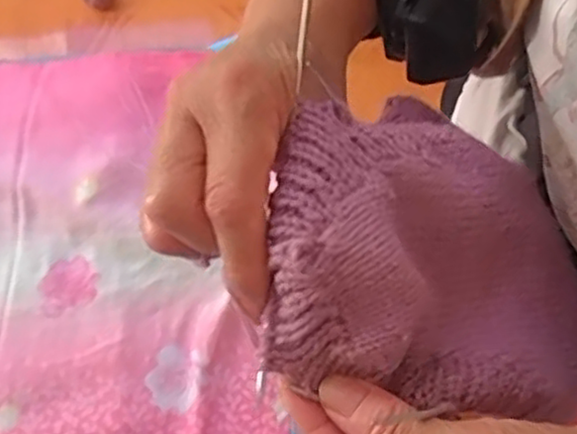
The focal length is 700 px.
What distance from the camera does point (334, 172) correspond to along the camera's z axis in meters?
0.245

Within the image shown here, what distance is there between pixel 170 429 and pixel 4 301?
232 mm

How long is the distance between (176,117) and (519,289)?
0.161 metres

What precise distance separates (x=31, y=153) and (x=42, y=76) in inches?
4.03

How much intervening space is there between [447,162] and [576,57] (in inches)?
2.51

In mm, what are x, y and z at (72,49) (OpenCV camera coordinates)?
(-410, -317, 1504)

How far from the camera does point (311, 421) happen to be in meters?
0.243

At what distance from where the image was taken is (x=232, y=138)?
23.7 cm

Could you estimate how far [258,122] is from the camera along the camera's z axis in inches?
9.53

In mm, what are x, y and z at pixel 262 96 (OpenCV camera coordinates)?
(-7, -39, 246)

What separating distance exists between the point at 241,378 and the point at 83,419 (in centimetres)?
16.9

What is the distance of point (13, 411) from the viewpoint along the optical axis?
76.6 centimetres

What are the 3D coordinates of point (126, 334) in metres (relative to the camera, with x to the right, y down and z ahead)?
(-0.172, 0.130, 0.780)

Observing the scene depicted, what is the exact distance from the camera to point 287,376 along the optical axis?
0.245m

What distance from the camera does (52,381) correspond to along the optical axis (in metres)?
0.771

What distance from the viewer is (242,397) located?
750mm

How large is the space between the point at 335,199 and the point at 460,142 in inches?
3.33

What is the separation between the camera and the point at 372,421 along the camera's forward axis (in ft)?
0.760
